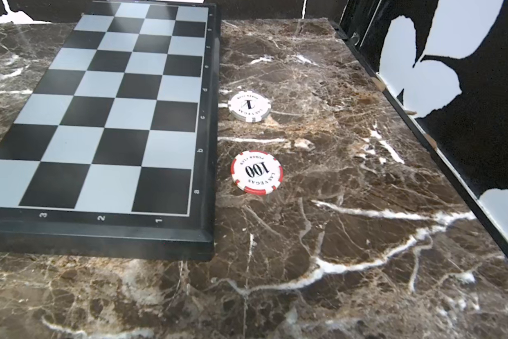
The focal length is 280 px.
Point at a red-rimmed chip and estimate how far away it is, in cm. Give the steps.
Location: (256, 172)
Endpoints: (231, 172), (282, 172)
Apparent size = 282 - 231 = 51 px
Actual size: about 4.0 cm
Depth = focal length * actual size / apparent size = 280 * 4.0 / 51 = 22.0 cm
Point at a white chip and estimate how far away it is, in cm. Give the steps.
Location: (249, 107)
Endpoints: (231, 98), (267, 116)
Apparent size = sqrt((267 - 231)^2 + (116 - 98)^2) = 40 px
Actual size: about 3.7 cm
Depth = focal length * actual size / apparent size = 280 * 3.7 / 40 = 25.9 cm
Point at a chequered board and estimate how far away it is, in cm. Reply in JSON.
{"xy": [101, 112], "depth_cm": 19.9}
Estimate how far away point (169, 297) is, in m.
0.158
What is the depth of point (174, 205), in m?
0.158
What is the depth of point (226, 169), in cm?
21.3
